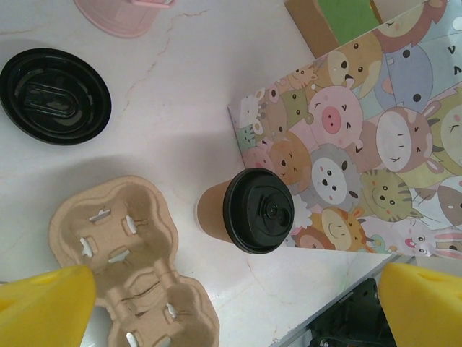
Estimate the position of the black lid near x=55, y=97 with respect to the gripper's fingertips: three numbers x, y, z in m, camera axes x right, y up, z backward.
(-0.170, 0.107, -0.175)
